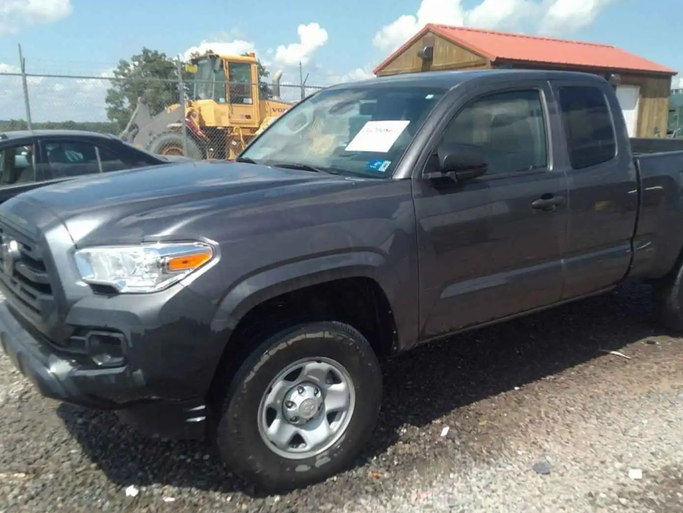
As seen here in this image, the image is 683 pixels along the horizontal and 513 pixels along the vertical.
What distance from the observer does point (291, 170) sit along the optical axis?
388 cm

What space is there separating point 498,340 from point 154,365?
314 centimetres

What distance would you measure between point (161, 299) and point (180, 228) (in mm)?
311

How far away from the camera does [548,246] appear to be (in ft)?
13.2

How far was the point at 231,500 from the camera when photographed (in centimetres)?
316

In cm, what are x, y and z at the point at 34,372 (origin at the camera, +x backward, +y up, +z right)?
(-292, -50, -131)

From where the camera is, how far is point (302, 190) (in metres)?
3.25

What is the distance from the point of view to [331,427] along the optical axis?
10.8 feet

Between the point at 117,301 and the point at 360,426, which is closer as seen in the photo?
the point at 117,301

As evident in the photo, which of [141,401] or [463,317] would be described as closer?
[141,401]

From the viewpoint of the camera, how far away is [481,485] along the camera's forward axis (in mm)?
3241

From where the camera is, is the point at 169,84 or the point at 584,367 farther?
the point at 169,84

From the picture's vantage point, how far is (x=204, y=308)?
2.78 meters

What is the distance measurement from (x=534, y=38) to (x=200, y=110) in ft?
34.5

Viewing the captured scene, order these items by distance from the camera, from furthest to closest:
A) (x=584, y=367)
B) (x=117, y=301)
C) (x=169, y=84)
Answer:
(x=169, y=84), (x=584, y=367), (x=117, y=301)

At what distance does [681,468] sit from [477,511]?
120cm

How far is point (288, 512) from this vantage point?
3.06 metres

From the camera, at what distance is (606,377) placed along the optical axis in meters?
4.50

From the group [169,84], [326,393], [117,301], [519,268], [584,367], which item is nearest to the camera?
[117,301]

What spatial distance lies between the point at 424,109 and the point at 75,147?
556 cm

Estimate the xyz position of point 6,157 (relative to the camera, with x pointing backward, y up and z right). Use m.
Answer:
(-7.70, 1.08, -3.71)

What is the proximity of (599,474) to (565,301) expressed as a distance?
1282mm

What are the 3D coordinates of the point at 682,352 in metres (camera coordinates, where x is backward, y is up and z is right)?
(-4.93, -0.73, 2.58)
